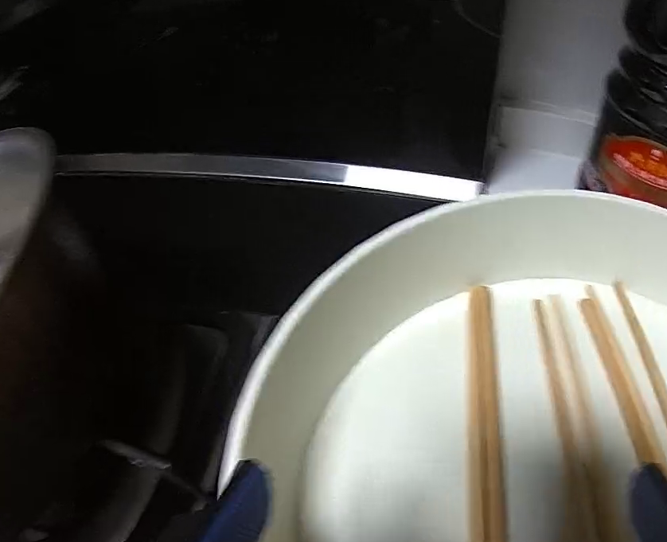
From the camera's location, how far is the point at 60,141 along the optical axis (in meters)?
0.48

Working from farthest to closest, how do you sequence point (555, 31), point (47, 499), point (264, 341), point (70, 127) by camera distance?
point (70, 127)
point (555, 31)
point (264, 341)
point (47, 499)

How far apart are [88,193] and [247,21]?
23.4 centimetres

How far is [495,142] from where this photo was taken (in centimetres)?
39.0

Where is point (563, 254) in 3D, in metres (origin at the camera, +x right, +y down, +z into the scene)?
(0.122, -0.011, 0.242)

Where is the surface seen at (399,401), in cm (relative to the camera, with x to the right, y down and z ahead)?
(3.0, 6.1, 22.2)

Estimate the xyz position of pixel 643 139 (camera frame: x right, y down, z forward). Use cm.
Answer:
(18.1, -8.7, 24.6)

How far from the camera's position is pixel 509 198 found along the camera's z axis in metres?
0.23

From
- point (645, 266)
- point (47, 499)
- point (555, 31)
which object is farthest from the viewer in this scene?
point (555, 31)

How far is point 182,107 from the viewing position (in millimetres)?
390

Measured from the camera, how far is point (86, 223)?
0.41 metres

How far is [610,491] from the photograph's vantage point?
6.95 inches

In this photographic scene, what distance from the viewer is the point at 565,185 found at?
0.35 metres

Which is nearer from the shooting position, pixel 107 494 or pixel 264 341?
pixel 107 494

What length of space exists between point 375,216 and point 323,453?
191mm

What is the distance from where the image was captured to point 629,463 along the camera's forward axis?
0.600 ft

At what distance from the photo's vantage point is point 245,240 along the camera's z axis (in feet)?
1.16

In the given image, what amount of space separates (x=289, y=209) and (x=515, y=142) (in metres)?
0.19

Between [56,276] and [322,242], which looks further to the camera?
[322,242]

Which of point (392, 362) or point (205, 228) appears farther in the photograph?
point (205, 228)

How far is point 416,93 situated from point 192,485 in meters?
0.27

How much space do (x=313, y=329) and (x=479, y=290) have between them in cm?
10.0

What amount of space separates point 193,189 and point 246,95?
3.63 inches
